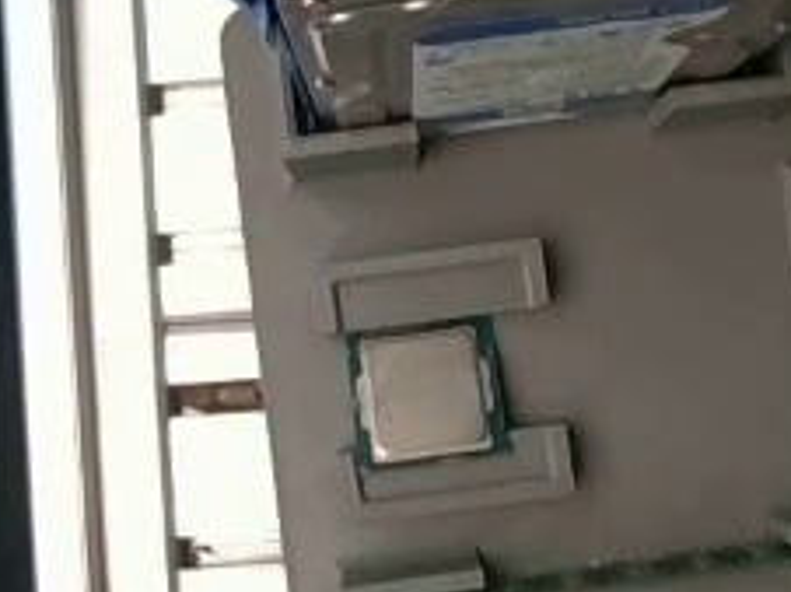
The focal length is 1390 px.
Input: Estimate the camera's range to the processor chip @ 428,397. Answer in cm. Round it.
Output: 35 cm
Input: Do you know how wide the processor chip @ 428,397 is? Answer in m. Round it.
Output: 0.04 m
